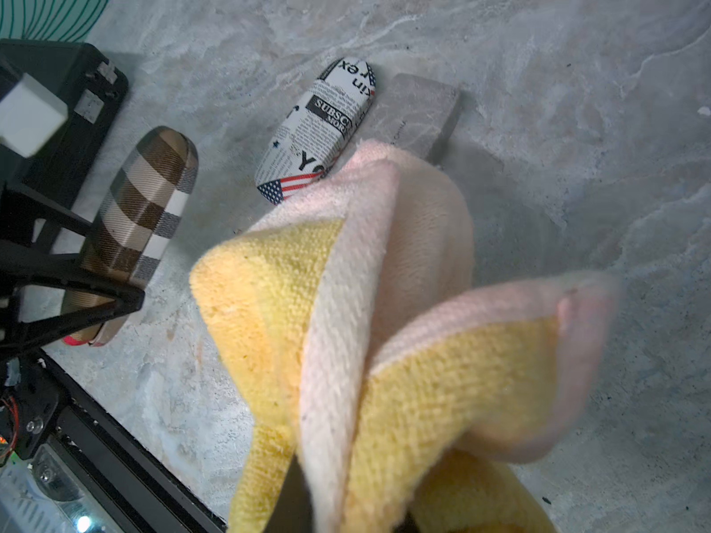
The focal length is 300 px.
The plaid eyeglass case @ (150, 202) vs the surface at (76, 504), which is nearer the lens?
The plaid eyeglass case @ (150, 202)
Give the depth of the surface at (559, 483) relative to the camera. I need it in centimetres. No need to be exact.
About 22 cm
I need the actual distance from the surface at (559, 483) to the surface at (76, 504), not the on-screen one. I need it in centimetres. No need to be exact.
About 43 cm
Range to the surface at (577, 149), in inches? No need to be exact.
About 11 in
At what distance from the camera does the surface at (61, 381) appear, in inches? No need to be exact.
About 13 in
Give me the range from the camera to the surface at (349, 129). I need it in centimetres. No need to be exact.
About 30 cm
